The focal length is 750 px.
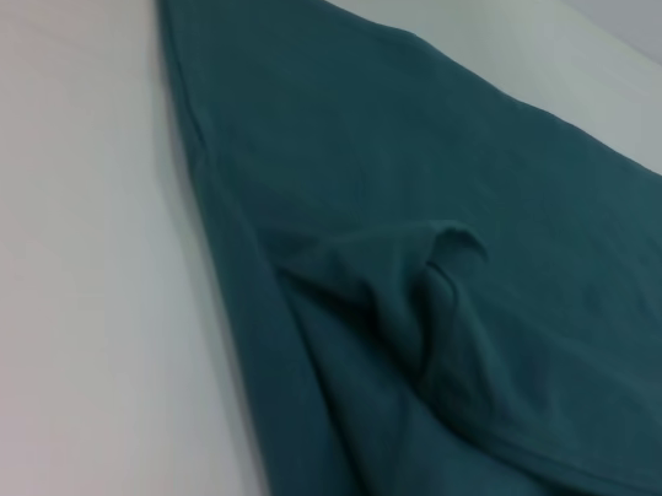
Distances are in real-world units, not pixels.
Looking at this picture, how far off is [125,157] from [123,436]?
115 millimetres

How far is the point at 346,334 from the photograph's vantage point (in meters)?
0.26

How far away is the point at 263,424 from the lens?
0.22 m

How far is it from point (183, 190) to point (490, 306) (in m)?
0.15

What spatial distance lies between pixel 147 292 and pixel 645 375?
0.27 meters

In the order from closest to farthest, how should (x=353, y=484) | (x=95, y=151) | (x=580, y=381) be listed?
(x=353, y=484)
(x=95, y=151)
(x=580, y=381)

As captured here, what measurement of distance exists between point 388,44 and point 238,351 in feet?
1.03

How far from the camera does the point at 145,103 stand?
30.5cm

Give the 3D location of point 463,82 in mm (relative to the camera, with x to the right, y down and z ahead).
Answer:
(93, -117, 528)

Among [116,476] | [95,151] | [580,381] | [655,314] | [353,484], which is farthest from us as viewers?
[655,314]

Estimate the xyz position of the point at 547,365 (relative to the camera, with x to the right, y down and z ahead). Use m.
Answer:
(0.094, 0.051, 0.328)

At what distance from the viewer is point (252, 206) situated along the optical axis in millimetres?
289

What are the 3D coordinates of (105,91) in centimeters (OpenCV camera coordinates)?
(-8.9, -6.2, 29.5)

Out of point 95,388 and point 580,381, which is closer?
point 95,388

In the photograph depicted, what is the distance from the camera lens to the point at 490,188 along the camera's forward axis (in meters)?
0.43

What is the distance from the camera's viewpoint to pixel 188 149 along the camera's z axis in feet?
0.98

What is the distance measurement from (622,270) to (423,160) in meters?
0.15

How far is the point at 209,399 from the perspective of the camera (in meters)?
0.22

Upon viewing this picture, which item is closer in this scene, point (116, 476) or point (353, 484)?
point (116, 476)

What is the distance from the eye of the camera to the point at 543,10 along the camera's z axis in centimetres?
84.6

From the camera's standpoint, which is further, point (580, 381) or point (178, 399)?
point (580, 381)

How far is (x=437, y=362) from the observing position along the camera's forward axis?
0.911 feet

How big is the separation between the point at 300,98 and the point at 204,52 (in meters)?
0.05
